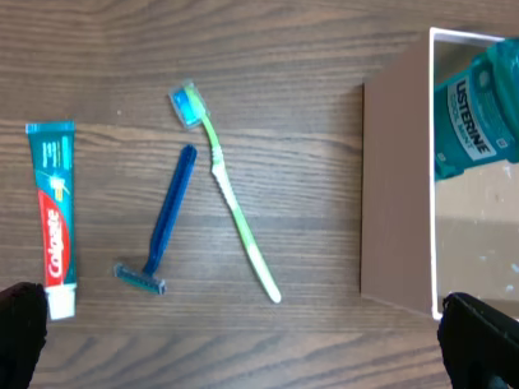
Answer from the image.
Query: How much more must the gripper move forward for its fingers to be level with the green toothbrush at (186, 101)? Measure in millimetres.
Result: Roughly 249mm
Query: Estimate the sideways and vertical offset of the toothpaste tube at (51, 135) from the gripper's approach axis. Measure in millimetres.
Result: Left: 145mm, down: 50mm
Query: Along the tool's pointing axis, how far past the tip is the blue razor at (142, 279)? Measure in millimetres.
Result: Roughly 167mm
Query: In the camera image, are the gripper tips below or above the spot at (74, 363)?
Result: Above
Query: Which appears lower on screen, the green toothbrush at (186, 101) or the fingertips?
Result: The fingertips
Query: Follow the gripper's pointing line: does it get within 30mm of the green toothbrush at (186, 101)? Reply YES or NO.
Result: NO
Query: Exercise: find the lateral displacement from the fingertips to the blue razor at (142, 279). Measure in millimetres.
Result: Left: 73mm
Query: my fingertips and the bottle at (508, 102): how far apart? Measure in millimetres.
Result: Roughly 228mm
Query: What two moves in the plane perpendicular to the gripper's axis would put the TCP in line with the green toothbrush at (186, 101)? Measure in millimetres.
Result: Left: 43mm, down: 32mm
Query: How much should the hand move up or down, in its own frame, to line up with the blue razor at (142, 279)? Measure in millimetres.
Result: Down: 144mm
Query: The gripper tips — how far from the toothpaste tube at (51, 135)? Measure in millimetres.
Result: Roughly 269mm
